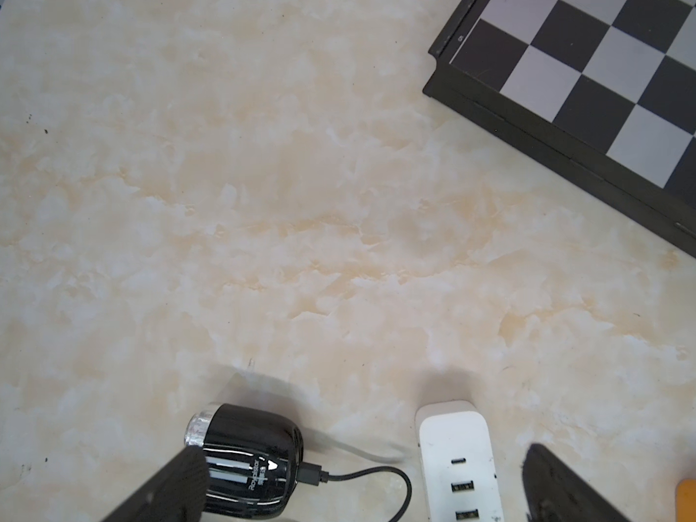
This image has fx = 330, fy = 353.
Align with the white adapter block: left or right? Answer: right
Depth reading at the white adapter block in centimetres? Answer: around 18.5 cm
